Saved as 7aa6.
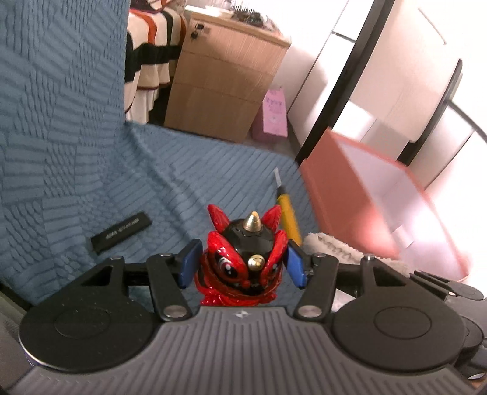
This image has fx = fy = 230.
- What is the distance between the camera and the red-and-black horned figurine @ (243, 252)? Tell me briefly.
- Somewhere near 12.5 centimeters.
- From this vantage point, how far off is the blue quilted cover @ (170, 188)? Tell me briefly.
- Depth: 32.1 centimeters.
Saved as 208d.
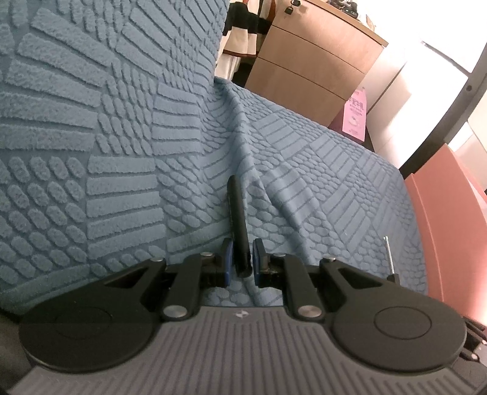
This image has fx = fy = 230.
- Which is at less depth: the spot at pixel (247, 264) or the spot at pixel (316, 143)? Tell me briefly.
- The spot at pixel (247, 264) is nearer the lens.
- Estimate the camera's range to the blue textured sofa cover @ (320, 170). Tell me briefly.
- About 26.5 centimeters from the camera.
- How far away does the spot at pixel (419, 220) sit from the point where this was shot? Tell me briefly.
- Somewhere near 27.2 centimeters.
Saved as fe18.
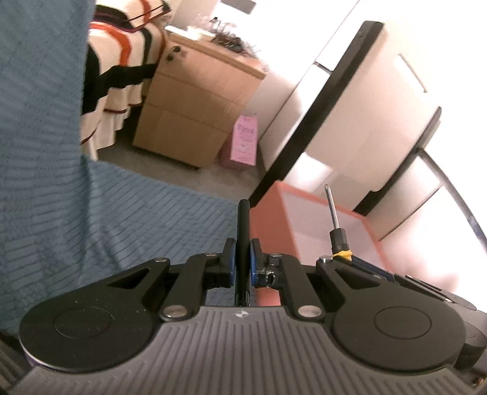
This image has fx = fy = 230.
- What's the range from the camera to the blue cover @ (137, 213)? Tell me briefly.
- Roughly 35.8 centimeters from the viewpoint.
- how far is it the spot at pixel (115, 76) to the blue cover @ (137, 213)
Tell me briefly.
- approx 42.7 centimeters
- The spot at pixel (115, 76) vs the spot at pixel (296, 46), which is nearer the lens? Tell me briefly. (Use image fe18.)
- It's the spot at pixel (115, 76).
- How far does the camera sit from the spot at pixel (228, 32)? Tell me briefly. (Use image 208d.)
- About 42.3 centimeters from the camera.
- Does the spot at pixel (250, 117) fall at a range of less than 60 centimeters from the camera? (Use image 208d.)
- Yes.
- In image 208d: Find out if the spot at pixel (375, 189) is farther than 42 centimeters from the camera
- No.
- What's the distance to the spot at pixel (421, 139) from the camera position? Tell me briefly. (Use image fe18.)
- 44.4 centimeters from the camera.
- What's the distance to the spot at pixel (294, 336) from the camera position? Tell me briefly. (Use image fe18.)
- Roughly 4.8 centimeters.
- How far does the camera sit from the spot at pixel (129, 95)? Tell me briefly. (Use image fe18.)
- 70.3 centimeters, roughly.
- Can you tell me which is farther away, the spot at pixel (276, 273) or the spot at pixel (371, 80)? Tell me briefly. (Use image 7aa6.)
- Farther: the spot at pixel (371, 80)
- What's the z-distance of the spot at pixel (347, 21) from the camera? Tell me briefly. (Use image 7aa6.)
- Somewhere near 90.9 centimeters.
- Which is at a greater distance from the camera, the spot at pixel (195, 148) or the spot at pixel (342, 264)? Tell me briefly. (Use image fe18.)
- The more distant is the spot at pixel (195, 148).
